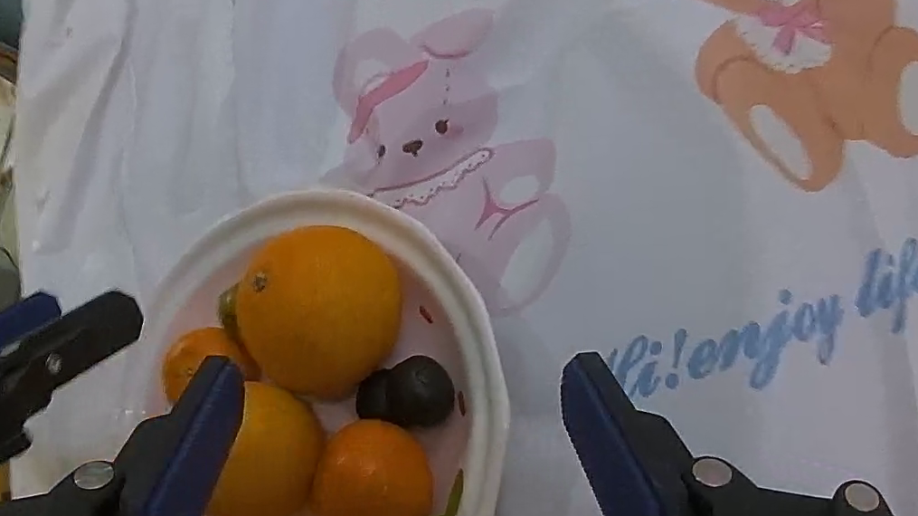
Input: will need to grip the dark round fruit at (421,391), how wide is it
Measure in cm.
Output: 2.4 cm.
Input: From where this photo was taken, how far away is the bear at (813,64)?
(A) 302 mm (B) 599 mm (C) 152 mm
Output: C
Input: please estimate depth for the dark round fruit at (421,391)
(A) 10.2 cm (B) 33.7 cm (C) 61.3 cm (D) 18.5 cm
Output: D
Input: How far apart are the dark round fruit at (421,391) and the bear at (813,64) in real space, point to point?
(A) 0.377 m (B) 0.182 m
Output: B
